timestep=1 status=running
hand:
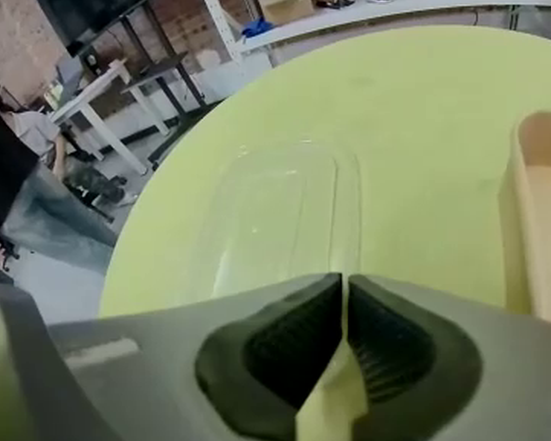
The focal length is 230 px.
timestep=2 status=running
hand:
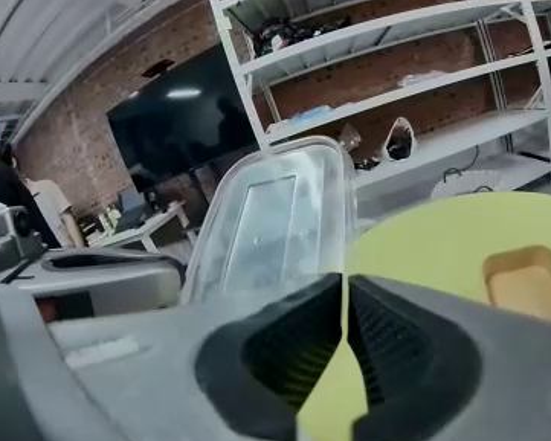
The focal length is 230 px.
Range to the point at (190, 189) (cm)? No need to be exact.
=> 224 cm
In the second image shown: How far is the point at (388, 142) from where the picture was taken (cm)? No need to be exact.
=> 128 cm
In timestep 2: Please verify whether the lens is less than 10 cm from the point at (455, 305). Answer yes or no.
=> yes
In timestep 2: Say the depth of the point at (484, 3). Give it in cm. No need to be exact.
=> 60 cm
